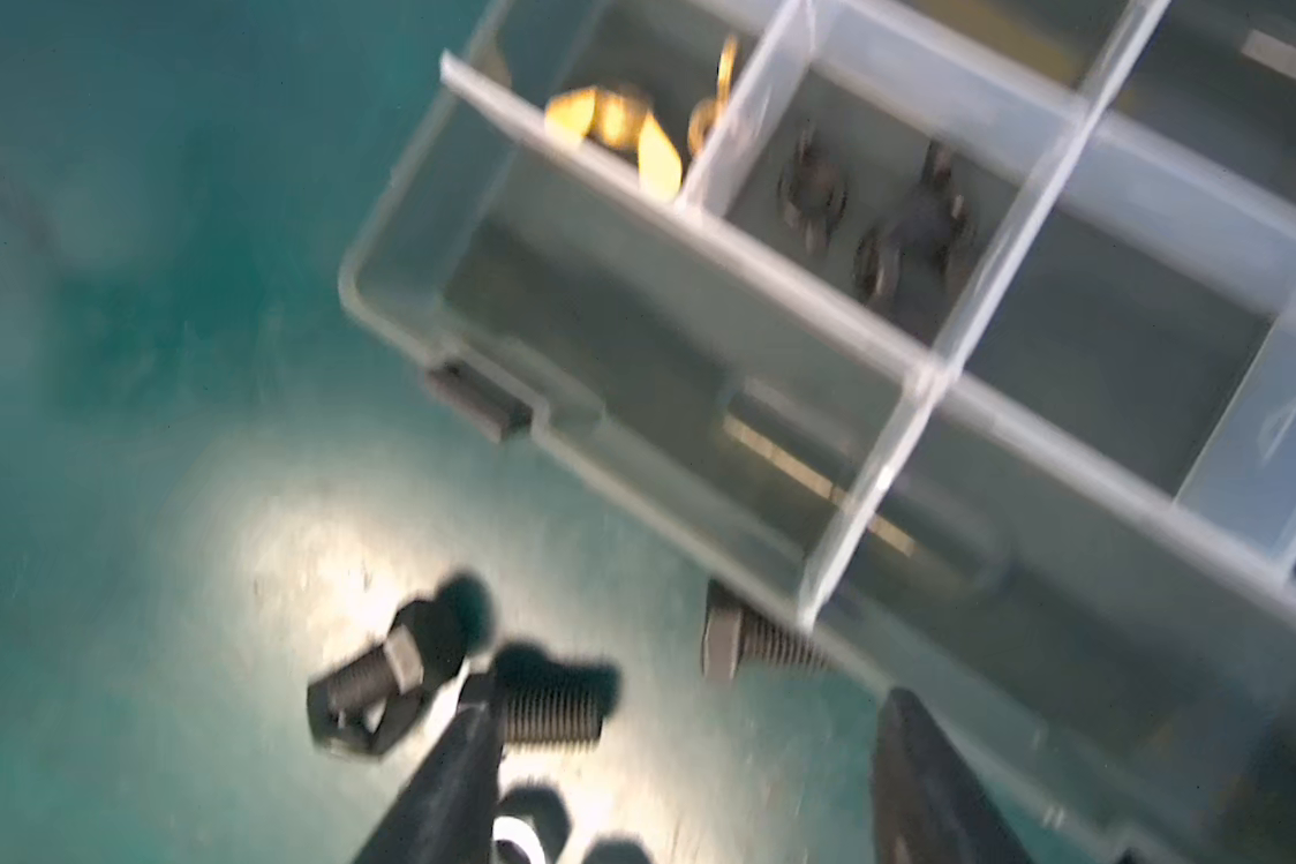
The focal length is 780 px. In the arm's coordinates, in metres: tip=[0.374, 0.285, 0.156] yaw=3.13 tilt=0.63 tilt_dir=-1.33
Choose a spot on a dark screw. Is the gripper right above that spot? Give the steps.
Dark screw: at (743, 638)
Spot straight below the gripper: (746, 607)
Offset right in the picture ≈ -0.001 m
Offset up in the picture ≈ -0.007 m
Picture right, in the arm's axes = (cos(yaw), sin(yaw)) = (cos(3.13), sin(3.13)) = (-1.000, 0.012)
Picture up, in the arm's axes = (-sin(yaw), cos(yaw)) = (-0.012, -1.000)
Move = offset right × picture right + offset up × picture up = -0.001 × (-1.000, 0.012) + (-0.007) × (-0.012, -1.000) = (0.001, 0.007) m
Target = tip + move = (0.374, 0.285) + (0.001, 0.007) = (0.375, 0.292) m
Length of the move = √(0.001² + 0.007²) = 0.007 m
Lined up (within 0.02 m)? 0.007 < 0.02, so yes
